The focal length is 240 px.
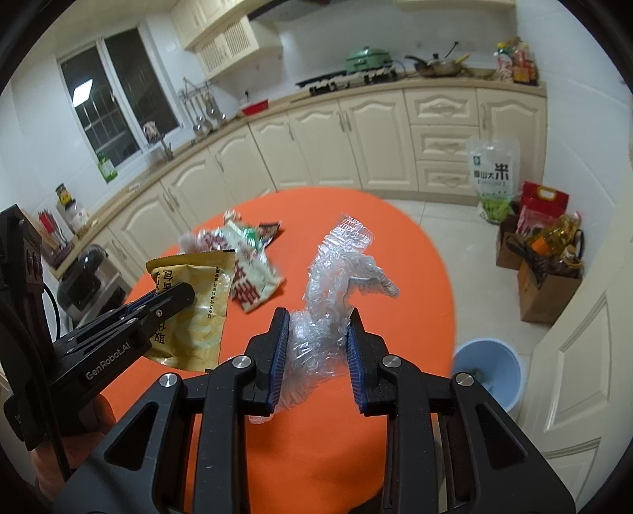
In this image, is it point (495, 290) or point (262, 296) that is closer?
point (262, 296)

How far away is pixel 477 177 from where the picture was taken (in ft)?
3.471

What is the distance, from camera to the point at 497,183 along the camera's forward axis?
989mm

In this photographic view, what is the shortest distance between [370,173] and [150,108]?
1940mm

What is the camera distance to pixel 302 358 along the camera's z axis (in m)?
0.103

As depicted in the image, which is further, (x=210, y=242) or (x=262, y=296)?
(x=210, y=242)

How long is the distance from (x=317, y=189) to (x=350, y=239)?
0.354m

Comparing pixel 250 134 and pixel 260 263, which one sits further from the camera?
pixel 250 134

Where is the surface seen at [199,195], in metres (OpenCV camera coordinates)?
(-0.763, -0.402, 1.471)

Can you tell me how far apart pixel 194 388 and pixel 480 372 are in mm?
835

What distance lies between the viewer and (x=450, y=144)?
1105 mm

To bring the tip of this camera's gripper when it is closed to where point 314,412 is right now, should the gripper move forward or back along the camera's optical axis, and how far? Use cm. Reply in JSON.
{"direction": "forward", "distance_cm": 4.2}

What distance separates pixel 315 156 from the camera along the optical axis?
163.5 cm

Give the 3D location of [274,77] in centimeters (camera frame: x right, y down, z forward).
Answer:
(-35.8, -163.4, 178.1)

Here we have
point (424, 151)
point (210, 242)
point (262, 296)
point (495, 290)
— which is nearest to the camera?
point (262, 296)

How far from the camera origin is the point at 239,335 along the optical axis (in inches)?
10.07

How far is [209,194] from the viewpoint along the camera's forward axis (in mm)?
1535

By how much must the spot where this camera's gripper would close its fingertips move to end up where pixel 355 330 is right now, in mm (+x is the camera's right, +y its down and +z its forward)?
(17, -5, -30)

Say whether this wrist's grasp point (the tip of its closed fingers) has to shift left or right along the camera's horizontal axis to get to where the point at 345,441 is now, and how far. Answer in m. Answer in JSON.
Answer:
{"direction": "right", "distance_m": 0.023}

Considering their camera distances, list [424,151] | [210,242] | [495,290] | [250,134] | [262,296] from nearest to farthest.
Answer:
[262,296]
[210,242]
[495,290]
[424,151]
[250,134]

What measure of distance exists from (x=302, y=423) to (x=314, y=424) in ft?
0.034

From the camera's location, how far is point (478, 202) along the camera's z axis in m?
1.234

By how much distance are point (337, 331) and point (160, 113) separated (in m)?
2.380

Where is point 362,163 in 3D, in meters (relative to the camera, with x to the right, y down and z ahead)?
(0.320, -0.604, 1.499)

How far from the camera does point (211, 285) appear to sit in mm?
169

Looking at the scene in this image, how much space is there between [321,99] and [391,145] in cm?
51.4

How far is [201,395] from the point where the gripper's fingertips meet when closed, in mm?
76
